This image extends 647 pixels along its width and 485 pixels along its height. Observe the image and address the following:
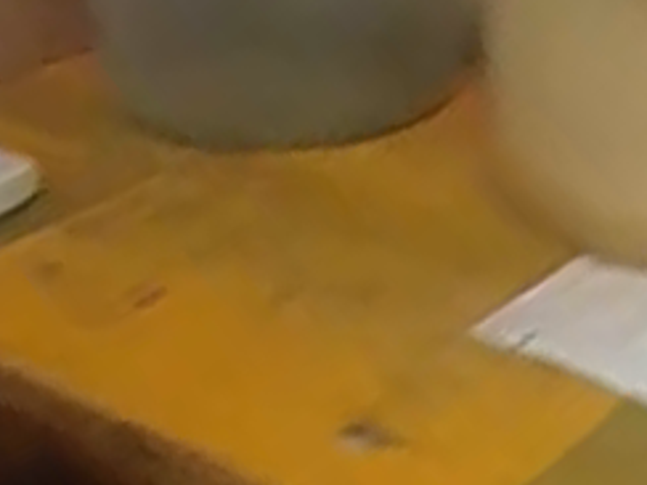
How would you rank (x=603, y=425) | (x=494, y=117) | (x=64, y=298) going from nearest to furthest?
(x=603, y=425)
(x=64, y=298)
(x=494, y=117)

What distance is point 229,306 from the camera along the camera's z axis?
2.460 ft

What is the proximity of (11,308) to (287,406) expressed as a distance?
134mm

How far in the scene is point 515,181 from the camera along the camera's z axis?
2.665 ft

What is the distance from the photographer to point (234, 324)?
0.755 metres

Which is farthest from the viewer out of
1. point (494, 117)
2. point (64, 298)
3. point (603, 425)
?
point (494, 117)

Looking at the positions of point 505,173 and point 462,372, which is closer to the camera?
point 462,372

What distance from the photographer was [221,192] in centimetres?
82.8

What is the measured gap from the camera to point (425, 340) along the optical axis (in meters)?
0.702

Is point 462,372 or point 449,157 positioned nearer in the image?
point 462,372

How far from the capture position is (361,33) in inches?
50.35

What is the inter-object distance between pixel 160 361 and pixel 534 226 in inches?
7.73

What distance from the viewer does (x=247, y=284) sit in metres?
0.749

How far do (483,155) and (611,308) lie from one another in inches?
5.35

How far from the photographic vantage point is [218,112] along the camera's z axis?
1271mm

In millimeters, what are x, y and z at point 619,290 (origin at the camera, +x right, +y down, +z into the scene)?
(129, 21, 723)

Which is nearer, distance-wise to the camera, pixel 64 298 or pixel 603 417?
pixel 603 417

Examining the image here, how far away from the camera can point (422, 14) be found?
1.289m

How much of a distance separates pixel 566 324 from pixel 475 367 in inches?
2.09

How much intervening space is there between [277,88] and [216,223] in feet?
1.622

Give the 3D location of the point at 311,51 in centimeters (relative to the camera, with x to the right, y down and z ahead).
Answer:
(-0.9, -14.8, 127.5)

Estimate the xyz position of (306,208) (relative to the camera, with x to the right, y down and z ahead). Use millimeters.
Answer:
(-9, -17, 825)

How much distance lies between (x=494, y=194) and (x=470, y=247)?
0.029m
